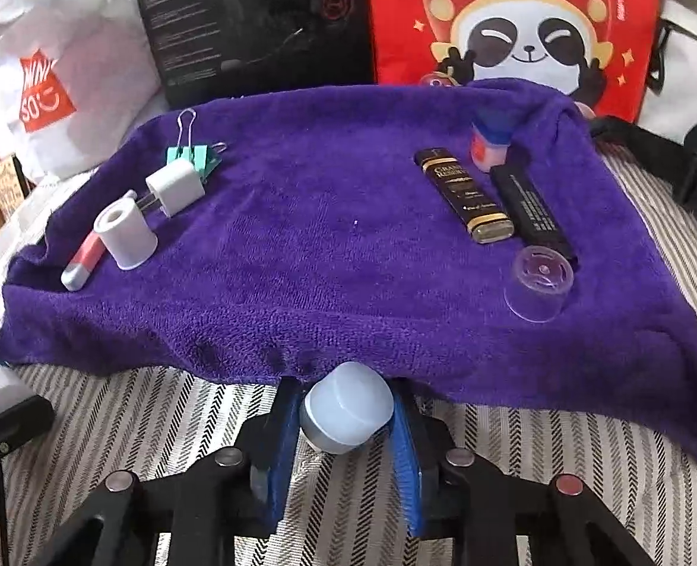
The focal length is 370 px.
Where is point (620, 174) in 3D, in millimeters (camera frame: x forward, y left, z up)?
(208, -202, 82)

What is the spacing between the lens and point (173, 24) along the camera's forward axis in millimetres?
240

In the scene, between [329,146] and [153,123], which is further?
[153,123]

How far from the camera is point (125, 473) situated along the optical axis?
6.4 centimetres

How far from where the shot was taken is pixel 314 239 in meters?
0.178

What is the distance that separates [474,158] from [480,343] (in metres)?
0.153

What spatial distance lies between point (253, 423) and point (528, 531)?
0.247ft

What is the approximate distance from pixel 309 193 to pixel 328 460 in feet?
0.482

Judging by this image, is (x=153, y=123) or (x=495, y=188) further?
(x=153, y=123)

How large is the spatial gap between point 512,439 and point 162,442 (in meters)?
0.130

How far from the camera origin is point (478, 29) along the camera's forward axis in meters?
0.203

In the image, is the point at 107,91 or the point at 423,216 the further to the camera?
the point at 107,91

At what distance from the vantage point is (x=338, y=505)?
0.333 feet

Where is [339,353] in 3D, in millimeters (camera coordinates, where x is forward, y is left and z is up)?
(104, 2, -20)

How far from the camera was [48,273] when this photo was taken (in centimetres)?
16.6

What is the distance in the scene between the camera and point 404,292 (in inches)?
5.95

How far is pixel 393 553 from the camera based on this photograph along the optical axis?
0.292 feet
